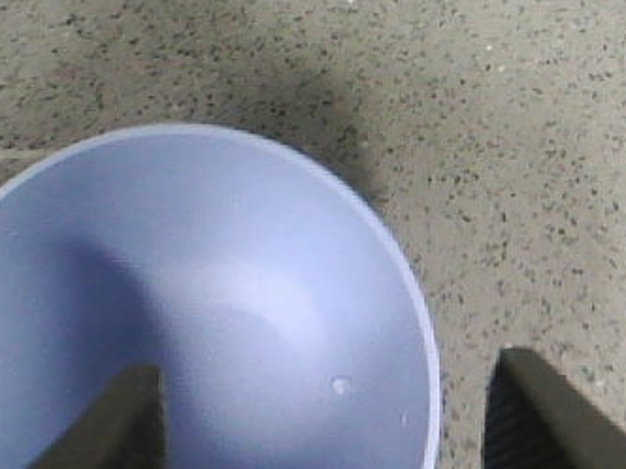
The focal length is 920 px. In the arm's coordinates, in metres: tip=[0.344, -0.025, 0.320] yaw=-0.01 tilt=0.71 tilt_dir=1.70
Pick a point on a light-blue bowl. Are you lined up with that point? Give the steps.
Light-blue bowl: pixel (198, 251)
Going straight down, the gripper lands at: (394, 462)
Offset right in the picture ≈ -0.061 m
Offset up in the picture ≈ 0.068 m
Picture right, in the arm's axes = (cos(yaw), sin(yaw)) = (cos(-0.01), sin(-0.01)) = (1.000, -0.010)
Picture up, in the arm's axes = (-sin(yaw), cos(yaw)) = (0.010, 1.000)
Move = offset right * picture right + offset up * picture up = -0.061 * (1.000, -0.010) + 0.068 * (0.010, 1.000) = (-0.060, 0.069) m
Target = tip + move = (0.344, -0.025) + (-0.060, 0.069) = (0.284, 0.044) m
Distance to move = sqrt((-0.060)^2 + 0.069^2) = 0.091 m
Lined up (within 0.02 m)? 0.091 >= 0.02, so no
